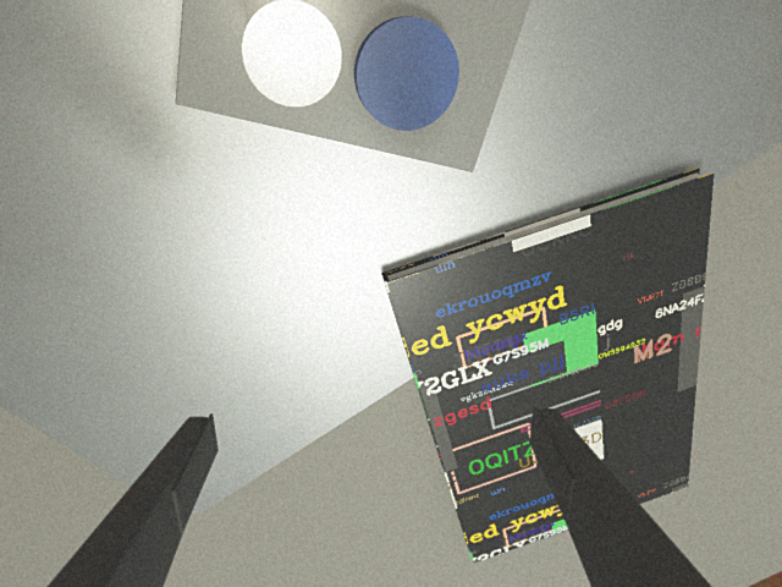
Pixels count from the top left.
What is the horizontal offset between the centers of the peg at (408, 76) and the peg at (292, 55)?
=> approximately 42 mm
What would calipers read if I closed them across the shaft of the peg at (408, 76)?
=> approximately 37 mm
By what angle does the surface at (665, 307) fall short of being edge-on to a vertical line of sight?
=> approximately 90°
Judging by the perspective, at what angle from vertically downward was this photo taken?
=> approximately 31°
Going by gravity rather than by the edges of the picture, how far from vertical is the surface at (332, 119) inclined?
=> approximately 90°
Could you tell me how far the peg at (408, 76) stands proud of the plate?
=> approximately 7 mm
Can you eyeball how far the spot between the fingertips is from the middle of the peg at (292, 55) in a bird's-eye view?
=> approximately 85 mm
